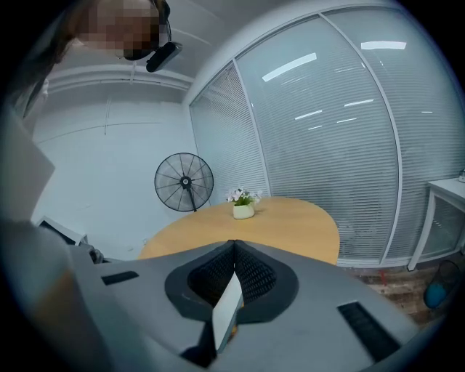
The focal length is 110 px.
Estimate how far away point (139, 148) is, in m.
1.21
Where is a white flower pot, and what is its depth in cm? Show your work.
Position in the image: (241, 212)
Endpoints: (233, 213), (254, 210)
Size in pixels = sqrt((254 - 233)^2 + (213 - 210)^2) = 21 px
Physical size: about 11.6 cm
Distance from the camera = focal length * physical size / size in pixels = 110 * 11.6 / 21 = 60.8 cm
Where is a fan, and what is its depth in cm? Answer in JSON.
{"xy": [183, 181], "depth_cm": 135.1}
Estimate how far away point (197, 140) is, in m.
1.60
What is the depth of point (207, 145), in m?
1.46
